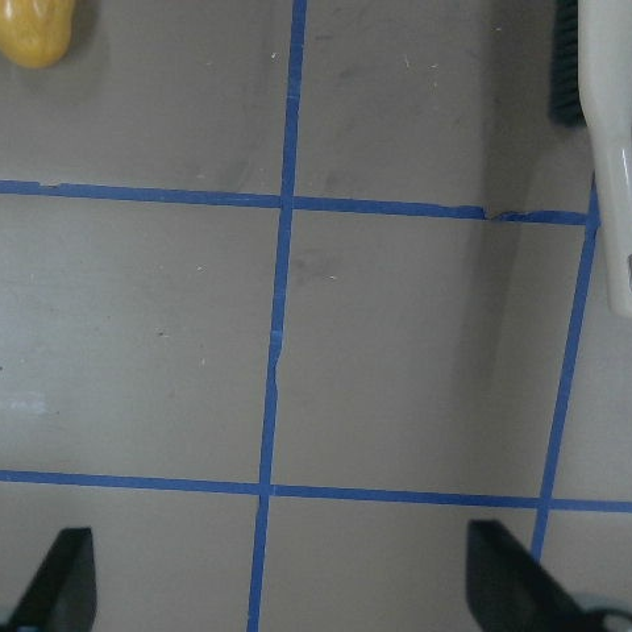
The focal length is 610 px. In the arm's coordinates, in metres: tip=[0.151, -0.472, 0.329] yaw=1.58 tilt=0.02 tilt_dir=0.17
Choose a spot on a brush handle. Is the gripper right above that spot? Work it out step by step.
Brush handle: pixel (610, 23)
Spot straight below the gripper: (247, 338)
Offset right in the picture ≈ 0.235 m
Offset up in the picture ≈ 0.211 m
Picture right, in the arm's axes = (cos(yaw), sin(yaw)) = (cos(1.58), sin(1.58)) = (-0.009, 1.000)
Picture up, in the arm's axes = (-sin(yaw), cos(yaw)) = (-1.000, -0.009)
Move = offset right × picture right + offset up × picture up = 0.235 × (-0.009, 1.000) + 0.211 × (-1.000, -0.009) = (-0.213, 0.233) m
Goal = tip + move = (0.151, -0.472) + (-0.213, 0.233) = (-0.062, -0.239) m
Length of the move = √((-0.213)² + 0.233²) = 0.316 m
Lined up (within 0.02 m)? 0.316 ≥ 0.02, so no
